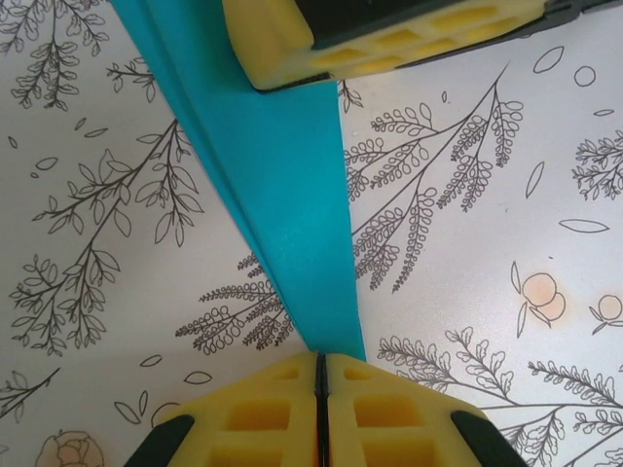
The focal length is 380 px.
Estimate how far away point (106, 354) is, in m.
0.092
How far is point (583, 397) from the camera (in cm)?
10.0
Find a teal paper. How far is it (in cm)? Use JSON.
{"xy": [269, 148], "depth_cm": 9.7}
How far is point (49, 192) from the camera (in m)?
0.093
